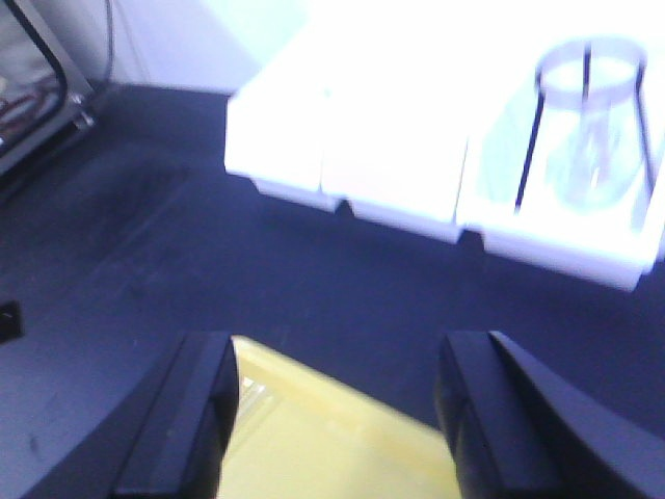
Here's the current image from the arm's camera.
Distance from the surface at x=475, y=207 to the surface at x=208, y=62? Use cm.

approximately 63.2 centimeters

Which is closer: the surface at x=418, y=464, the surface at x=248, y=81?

the surface at x=418, y=464

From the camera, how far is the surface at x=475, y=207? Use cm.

approximately 44.7 centimeters

